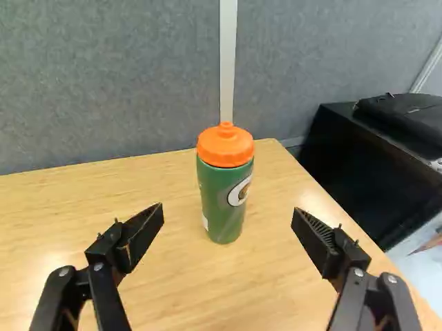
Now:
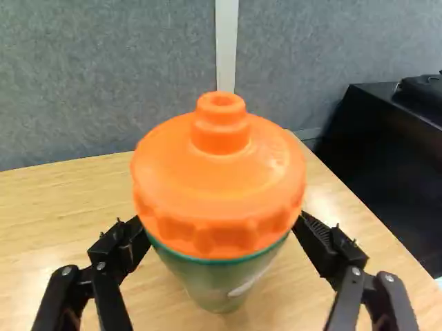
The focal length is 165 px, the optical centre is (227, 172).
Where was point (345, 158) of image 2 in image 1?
[321, 161]
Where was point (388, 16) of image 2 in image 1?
[345, 55]
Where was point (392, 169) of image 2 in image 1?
[352, 167]
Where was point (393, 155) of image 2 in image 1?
[352, 156]
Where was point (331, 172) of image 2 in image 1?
[303, 169]
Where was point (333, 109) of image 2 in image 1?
[310, 122]
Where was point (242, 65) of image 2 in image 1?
[237, 92]
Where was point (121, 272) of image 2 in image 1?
on the gripper
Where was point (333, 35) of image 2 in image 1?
[303, 71]
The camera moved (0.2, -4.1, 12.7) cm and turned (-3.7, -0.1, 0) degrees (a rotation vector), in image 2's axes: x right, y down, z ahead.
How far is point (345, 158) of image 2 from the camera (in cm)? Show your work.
In image 1: (321, 161)
Lens distortion: small
With the camera's turn undone = (321, 161) rotated by (3.7, 0.1, 0) degrees = (322, 150)
Shift in x = 322 − 345 = -23 px
Pixels from centre = 322 − 227 = 95 px
Depth = (focal length × move right − pixels from centre × move ahead) ÷ shift = (165 × 0.2 − 95 × 12.7) ÷ (-23) = (33 − 1206.5) ÷ (-23) = -1173.5 ÷ (-23) = 51.0 cm
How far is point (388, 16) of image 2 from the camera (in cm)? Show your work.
In image 1: (345, 55)
Lens distortion: too large to triangulate
Depth by eye ≈ 35.0 cm
